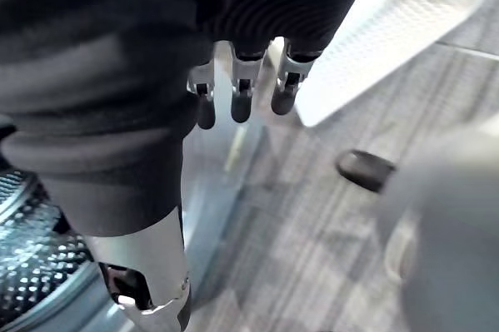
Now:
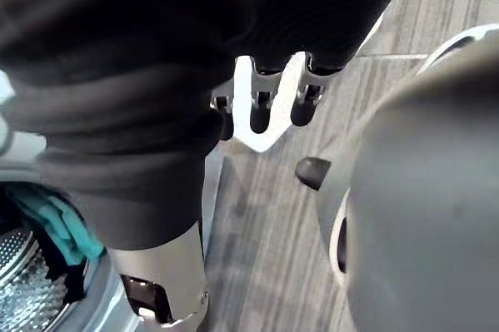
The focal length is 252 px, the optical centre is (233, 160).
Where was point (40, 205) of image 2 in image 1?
hidden
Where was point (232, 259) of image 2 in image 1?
[251, 231]
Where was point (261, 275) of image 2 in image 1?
[282, 250]
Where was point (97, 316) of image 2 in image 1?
hidden
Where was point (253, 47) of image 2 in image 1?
on the gripper
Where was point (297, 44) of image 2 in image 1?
on the gripper
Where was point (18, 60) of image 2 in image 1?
on the gripper
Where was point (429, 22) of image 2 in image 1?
out of view
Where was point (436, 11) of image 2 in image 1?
out of view
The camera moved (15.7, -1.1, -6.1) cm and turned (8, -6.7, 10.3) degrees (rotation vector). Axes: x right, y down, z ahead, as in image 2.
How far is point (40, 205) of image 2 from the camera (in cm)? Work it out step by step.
Match in image 1: hidden, so can't triangulate
Depth ≈ 42.5 cm
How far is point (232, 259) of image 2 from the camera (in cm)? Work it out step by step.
Match in image 1: (251, 231)
Lens distortion: small
With the camera's turn undone = (251, 231) rotated by (-8, 6.7, -10.3) degrees = (299, 265)
Parallax in x = 299 - 232 = 67 px
Pixels from centre = 299 - 233 = 66 px
Depth = (focal length · move right - pixels from centre · move ahead) / parallax = (252 · 15.7 - 66 · (-6.1)) / 67 = (3956.4 - (-402.6)) / 67 = 4359 / 67 = 65.1 cm
